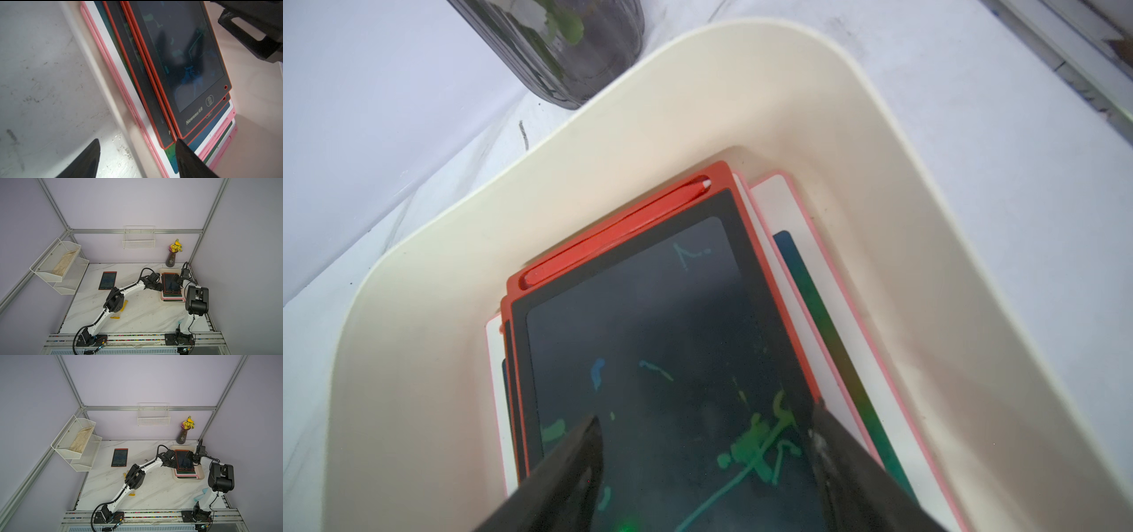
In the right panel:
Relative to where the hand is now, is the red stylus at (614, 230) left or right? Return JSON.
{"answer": "left"}
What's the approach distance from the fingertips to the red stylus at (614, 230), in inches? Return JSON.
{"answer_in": 3.5}
